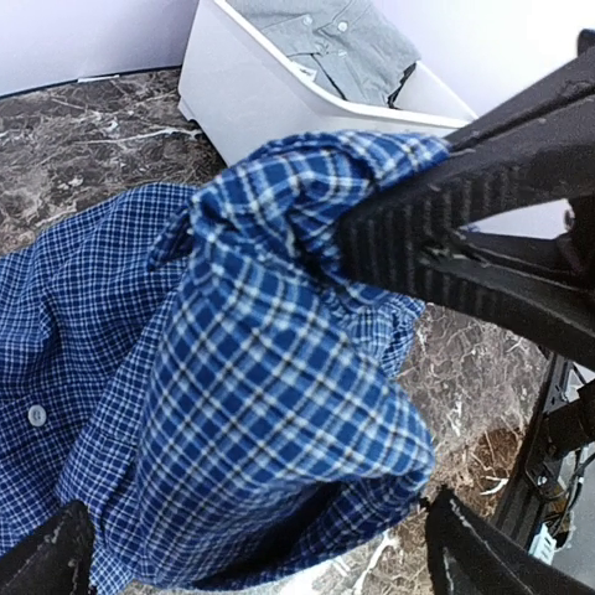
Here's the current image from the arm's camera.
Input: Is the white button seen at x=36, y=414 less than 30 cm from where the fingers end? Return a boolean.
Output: True
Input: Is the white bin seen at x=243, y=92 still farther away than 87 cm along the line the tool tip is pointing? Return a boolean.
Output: False
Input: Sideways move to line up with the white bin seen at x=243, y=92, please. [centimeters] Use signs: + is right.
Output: -1.2
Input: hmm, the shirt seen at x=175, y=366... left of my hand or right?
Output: left
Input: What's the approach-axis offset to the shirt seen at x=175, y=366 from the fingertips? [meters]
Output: 0.007
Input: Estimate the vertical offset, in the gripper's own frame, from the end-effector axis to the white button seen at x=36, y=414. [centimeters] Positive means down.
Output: 6.1
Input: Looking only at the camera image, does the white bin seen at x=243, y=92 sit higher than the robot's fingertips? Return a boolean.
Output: True
